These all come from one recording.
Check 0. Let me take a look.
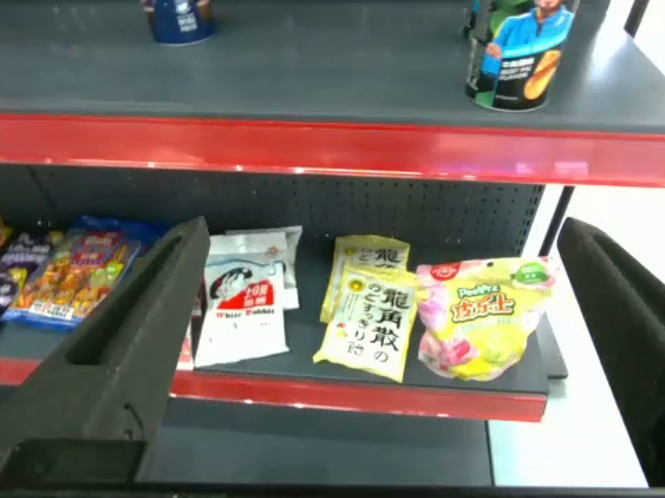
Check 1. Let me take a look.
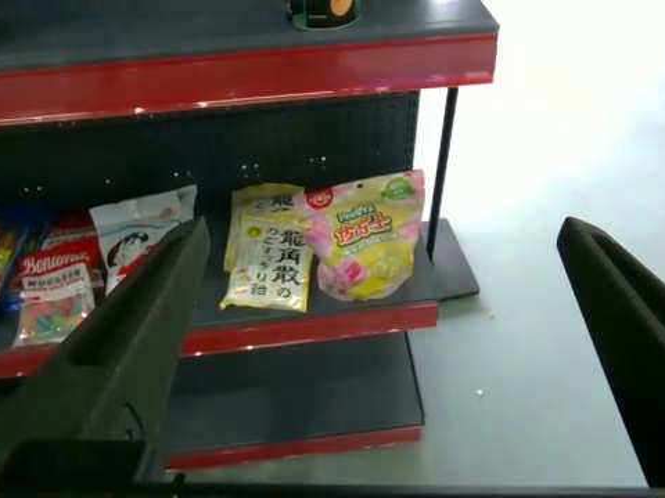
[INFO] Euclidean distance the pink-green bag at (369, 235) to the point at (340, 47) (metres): 0.305
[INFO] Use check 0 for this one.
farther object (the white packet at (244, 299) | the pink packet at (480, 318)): white packet
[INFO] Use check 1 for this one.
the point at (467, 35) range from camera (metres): 0.362
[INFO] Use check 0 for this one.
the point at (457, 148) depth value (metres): 0.337
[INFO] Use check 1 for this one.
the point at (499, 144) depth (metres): 1.875
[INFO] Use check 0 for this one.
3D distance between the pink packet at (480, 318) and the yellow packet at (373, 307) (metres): 0.180
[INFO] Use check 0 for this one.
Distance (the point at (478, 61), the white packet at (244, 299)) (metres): 0.498
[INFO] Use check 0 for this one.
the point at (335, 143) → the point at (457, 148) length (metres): 0.091
